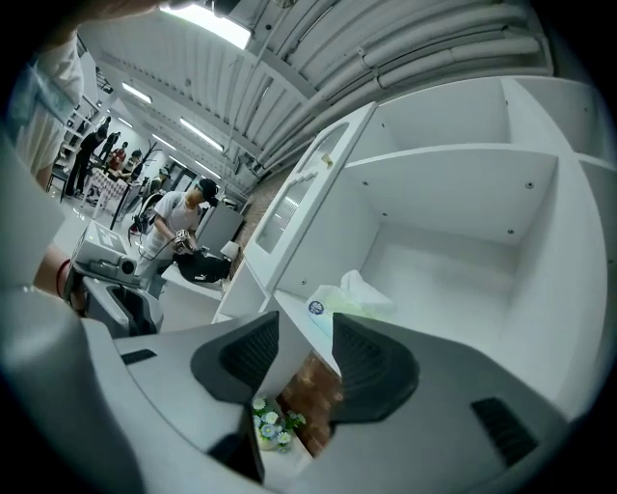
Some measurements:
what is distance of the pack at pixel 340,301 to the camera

Approximately 20.6 cm.

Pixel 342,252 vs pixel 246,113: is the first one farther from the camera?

No.

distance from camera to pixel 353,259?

It's about 40.2 cm away.

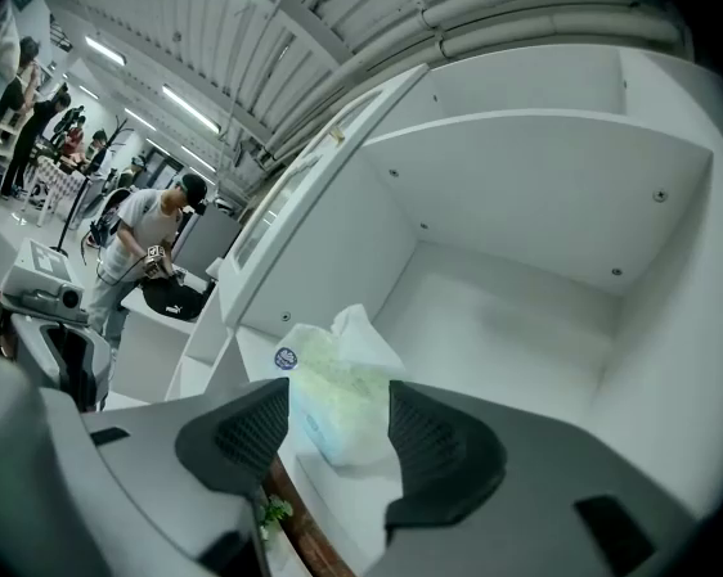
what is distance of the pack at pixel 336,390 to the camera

Approximately 14.3 cm.

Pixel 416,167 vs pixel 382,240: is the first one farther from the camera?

No.

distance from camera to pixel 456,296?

It's about 33.1 cm away.

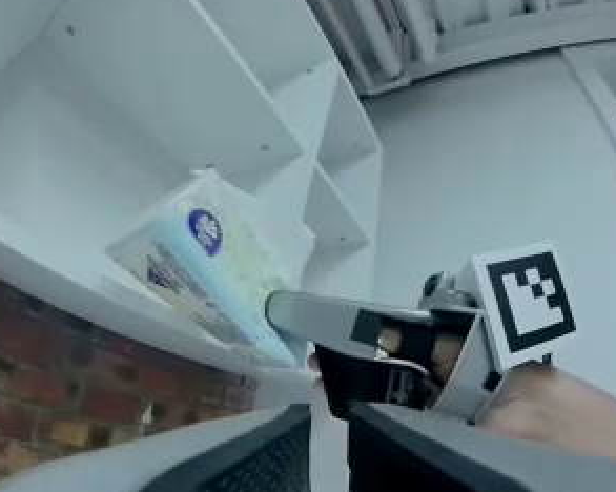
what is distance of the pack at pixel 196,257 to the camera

Approximately 16.9 cm.

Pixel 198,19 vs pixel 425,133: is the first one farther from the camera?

No.

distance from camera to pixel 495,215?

It's about 93.1 cm away.

